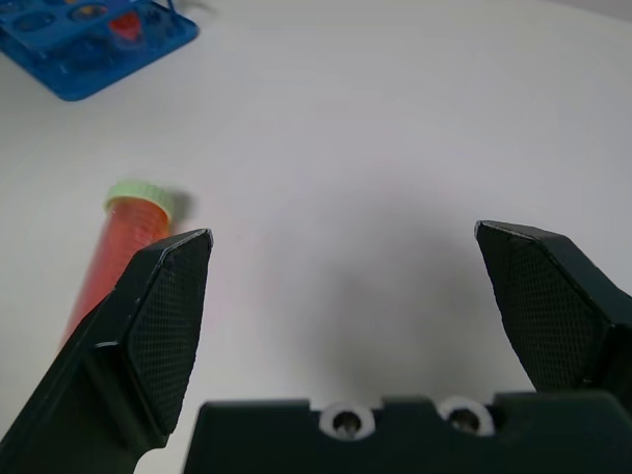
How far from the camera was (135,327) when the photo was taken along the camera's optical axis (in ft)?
0.21

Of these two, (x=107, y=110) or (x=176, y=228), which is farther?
(x=107, y=110)

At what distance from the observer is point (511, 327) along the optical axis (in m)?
0.09

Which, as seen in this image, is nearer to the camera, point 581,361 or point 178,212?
point 581,361

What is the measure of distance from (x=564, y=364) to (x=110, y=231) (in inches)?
7.84

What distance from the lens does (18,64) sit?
0.32 m

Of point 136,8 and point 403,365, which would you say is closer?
point 403,365

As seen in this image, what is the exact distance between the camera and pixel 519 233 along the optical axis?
0.273ft

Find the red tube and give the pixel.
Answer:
(124, 251)

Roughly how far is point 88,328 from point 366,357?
0.14 meters

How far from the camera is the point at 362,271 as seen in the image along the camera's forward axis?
20.9cm

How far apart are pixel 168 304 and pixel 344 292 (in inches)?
5.34

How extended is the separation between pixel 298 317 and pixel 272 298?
1.6 centimetres

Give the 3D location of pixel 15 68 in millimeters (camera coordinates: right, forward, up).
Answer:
(-247, 327, 139)

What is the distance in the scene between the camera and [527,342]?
0.08 m

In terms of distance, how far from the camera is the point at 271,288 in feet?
0.67

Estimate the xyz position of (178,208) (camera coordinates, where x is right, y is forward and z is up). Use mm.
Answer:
(-80, 237, 17)

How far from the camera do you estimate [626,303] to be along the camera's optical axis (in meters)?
0.06
